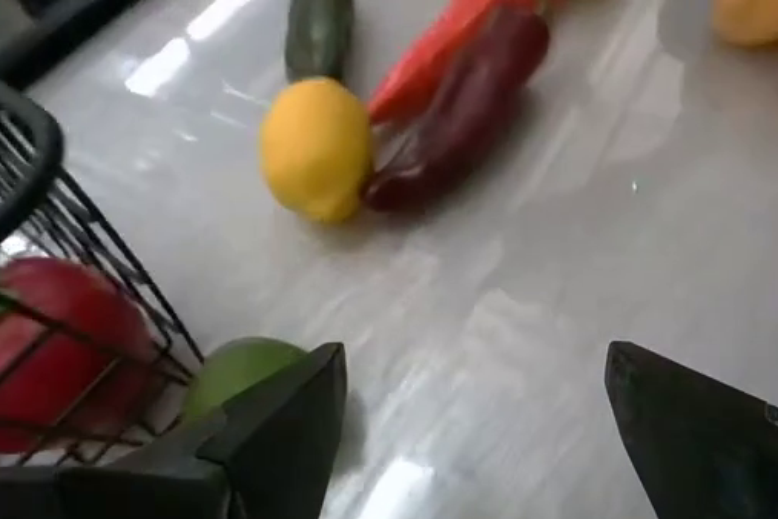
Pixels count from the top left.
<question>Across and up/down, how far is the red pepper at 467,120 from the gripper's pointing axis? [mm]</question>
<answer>Right by 6 millimeters, up by 47 millimeters.</answer>
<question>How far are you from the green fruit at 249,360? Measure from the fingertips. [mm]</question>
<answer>Approximately 94 millimeters.</answer>
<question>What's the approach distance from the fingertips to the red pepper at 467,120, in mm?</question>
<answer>Approximately 138 millimeters.</answer>
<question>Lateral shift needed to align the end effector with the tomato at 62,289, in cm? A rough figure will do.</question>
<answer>Left by 14 centimeters.</answer>
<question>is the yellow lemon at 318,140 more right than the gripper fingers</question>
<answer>No.</answer>
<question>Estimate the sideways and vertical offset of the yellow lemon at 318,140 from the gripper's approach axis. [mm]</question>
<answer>Left by 57 millimeters, up by 40 millimeters.</answer>
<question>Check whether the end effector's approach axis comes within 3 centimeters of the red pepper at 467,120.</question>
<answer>No.</answer>
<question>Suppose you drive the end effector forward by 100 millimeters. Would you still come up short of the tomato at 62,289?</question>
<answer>No.</answer>
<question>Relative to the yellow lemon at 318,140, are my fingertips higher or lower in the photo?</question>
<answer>Lower.</answer>
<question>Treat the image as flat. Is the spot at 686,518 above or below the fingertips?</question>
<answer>Below.</answer>
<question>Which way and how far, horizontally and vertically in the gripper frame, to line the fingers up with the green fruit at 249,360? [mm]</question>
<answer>Left by 72 millimeters, down by 28 millimeters.</answer>
